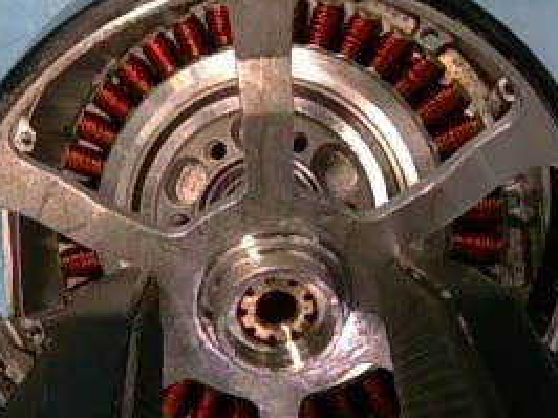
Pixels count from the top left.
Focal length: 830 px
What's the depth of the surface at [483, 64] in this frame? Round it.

10 centimeters

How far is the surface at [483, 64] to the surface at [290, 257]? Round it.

3 centimeters

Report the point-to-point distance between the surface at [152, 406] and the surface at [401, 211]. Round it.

4 centimeters

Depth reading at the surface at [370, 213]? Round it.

10 centimeters

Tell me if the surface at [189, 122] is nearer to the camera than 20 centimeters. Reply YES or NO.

YES

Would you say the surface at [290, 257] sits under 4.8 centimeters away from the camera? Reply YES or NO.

NO

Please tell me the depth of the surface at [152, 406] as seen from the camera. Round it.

8 centimeters

